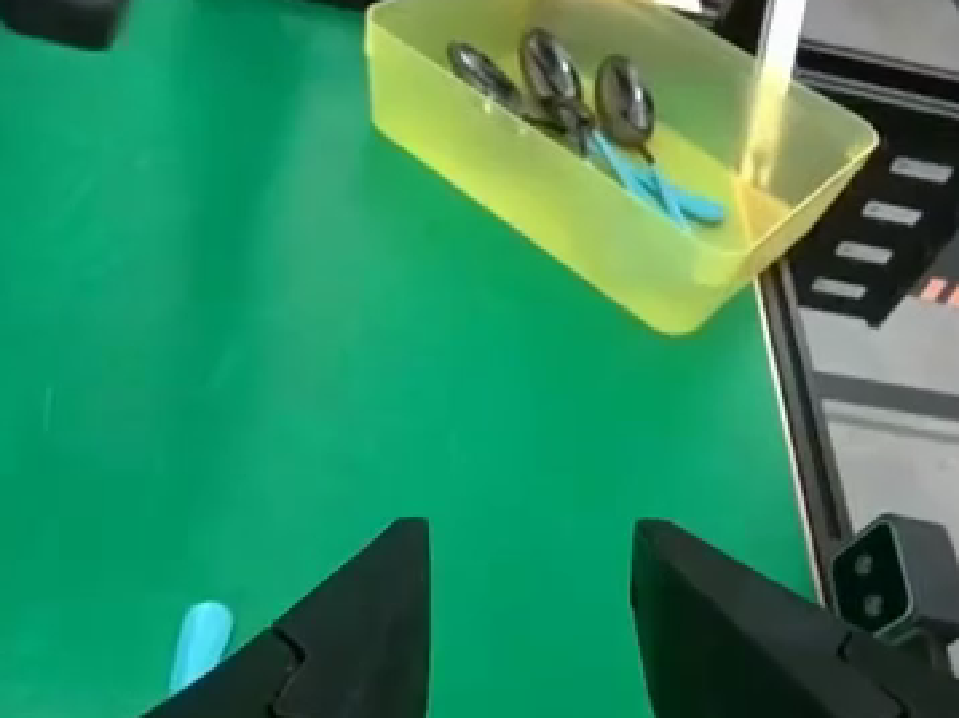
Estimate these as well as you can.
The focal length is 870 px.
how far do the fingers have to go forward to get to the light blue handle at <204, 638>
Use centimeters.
Something like 16.6 cm.

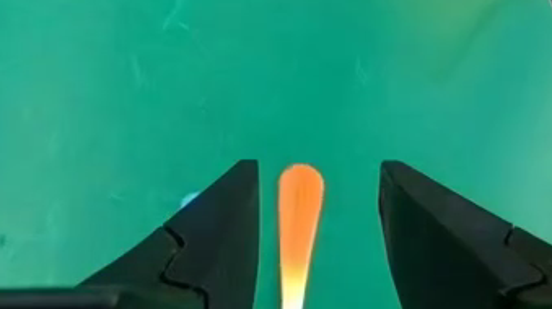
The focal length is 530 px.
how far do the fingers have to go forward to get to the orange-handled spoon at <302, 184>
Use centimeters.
Something like 12.7 cm.

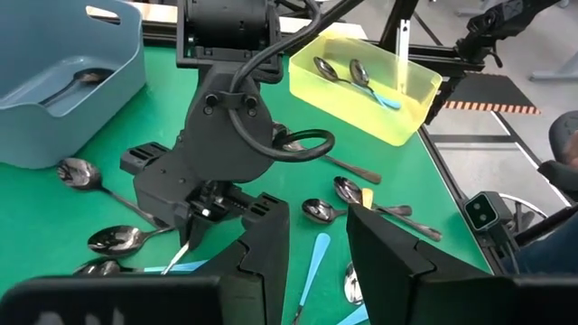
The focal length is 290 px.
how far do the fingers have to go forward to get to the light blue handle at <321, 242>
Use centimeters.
Something like 21.9 cm.

